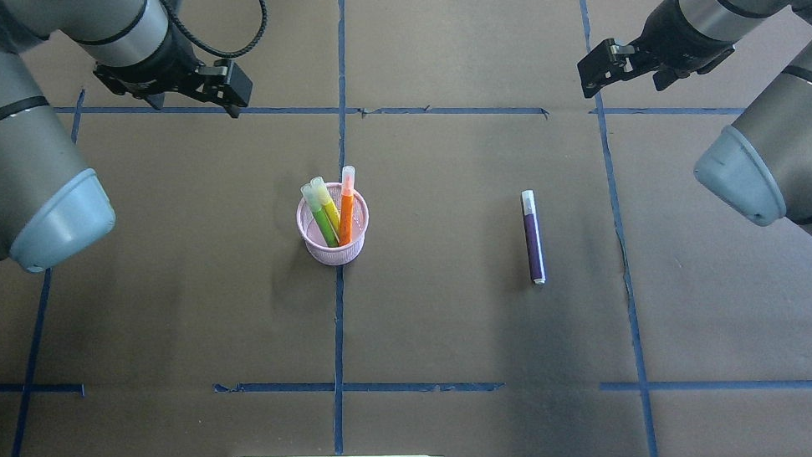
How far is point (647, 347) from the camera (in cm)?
77.6
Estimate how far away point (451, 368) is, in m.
0.77
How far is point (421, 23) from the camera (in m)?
0.95
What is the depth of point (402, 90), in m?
0.91
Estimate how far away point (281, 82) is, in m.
0.92
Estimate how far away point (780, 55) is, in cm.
93.6
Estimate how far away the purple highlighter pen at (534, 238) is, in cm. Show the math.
Physical size ~ 13.5 cm
Edges: (528, 191), (539, 285)
Size in pixels = sqrt((539 - 528)**2 + (285 - 191)**2) = 95 px
Focal length ~ 580 px
Distance from the camera = focal length * physical size / size in pixels = 580 * 13.5 / 95 = 82.4 cm
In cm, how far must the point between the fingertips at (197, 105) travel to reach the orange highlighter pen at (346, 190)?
20.8
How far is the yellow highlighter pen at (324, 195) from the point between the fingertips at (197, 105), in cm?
19.3
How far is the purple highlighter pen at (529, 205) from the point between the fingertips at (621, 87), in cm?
21.0
